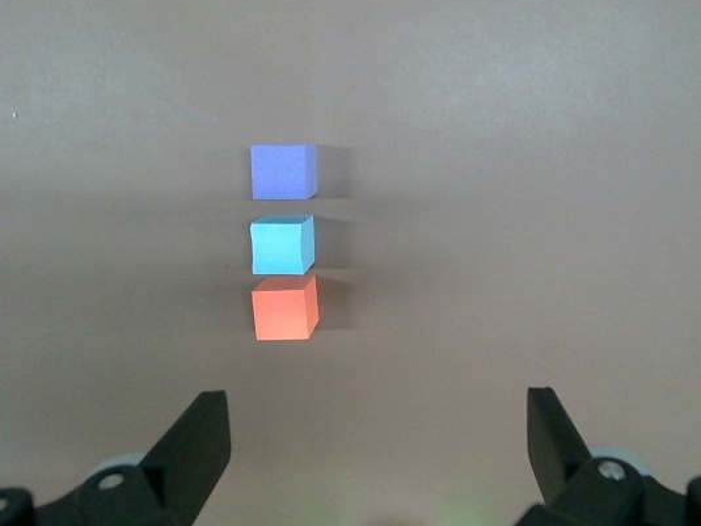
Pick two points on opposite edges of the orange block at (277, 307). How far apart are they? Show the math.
True span: about 7.5 cm
Edges: (253, 308), (318, 306)
Span in pixels = sqrt((318 - 253)^2 + (308 - 306)^2) = 65 px
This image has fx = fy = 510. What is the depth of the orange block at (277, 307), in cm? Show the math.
Distance = focal length * true span / span in pixels = 510 * 7.5 / 65 = 58.8 cm
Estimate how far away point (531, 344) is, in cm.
64.6
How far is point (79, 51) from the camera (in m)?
0.605
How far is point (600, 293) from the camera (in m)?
0.630
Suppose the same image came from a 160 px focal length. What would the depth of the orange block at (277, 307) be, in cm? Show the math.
Distance = focal length * true span / span in pixels = 160 * 7.5 / 65 = 18.5 cm
